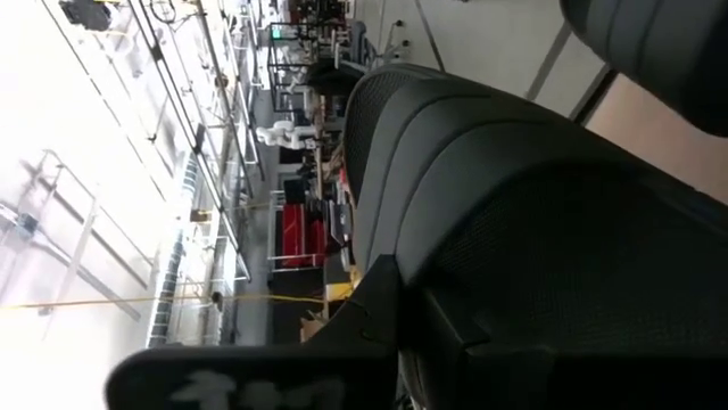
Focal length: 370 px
Q: Of the spot at pixel (386,277) and the spot at pixel (213,156), which sits deeper in the scene? Format: JSON
A: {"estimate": "spot at pixel (213,156)"}
Q: Of the spot at pixel (96,177) and the spot at pixel (191,173), which sits deeper in the scene? Format: JSON
A: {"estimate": "spot at pixel (191,173)"}
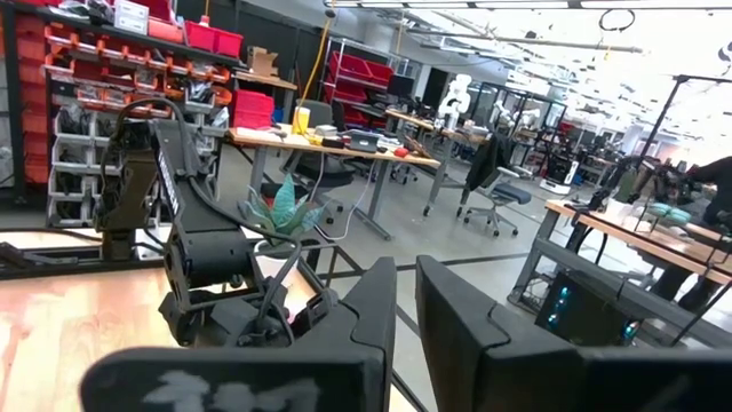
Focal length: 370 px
Q: Of the spot at pixel (121,22) and the spot at pixel (15,211), which sits deeper in the scene? Format: JSON
A: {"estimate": "spot at pixel (15,211)"}
Q: Of the spot at pixel (9,149) and the spot at pixel (627,64), which sits deeper in the scene? Format: JSON
A: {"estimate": "spot at pixel (627,64)"}
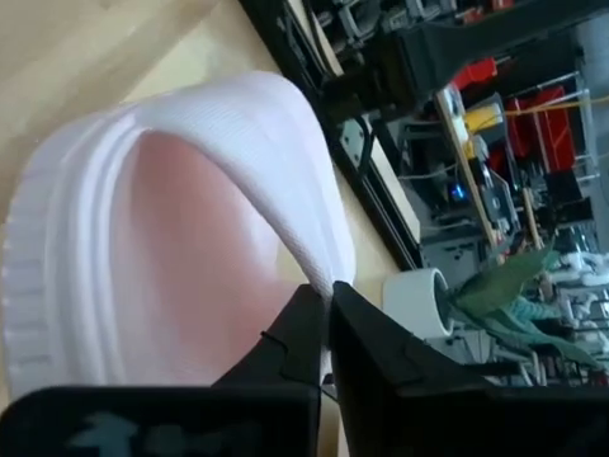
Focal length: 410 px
Q: Of the spot at pixel (39,361) and the spot at pixel (335,279), which sits deeper in the scene? Format: JSON
A: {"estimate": "spot at pixel (335,279)"}
Q: Of the spot at pixel (215,154) and the spot at pixel (405,215), which sits deeper in the scene? Format: JSON
A: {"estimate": "spot at pixel (405,215)"}
